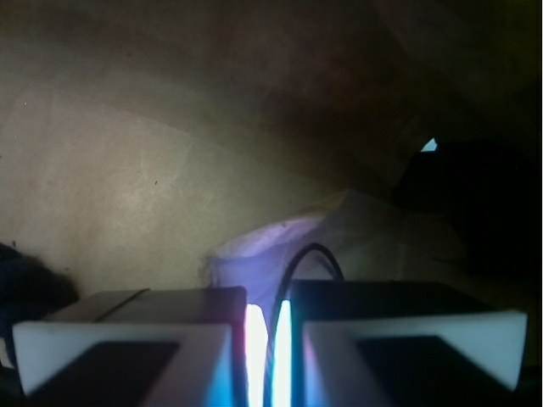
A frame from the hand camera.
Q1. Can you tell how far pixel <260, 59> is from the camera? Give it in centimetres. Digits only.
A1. 7.3

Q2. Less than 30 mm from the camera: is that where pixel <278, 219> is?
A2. no

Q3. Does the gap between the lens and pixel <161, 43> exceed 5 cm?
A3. yes

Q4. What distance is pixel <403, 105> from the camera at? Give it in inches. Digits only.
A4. 2.8

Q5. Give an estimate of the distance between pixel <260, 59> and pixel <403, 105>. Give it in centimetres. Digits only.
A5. 4.0

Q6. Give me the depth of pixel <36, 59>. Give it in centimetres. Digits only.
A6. 6.9

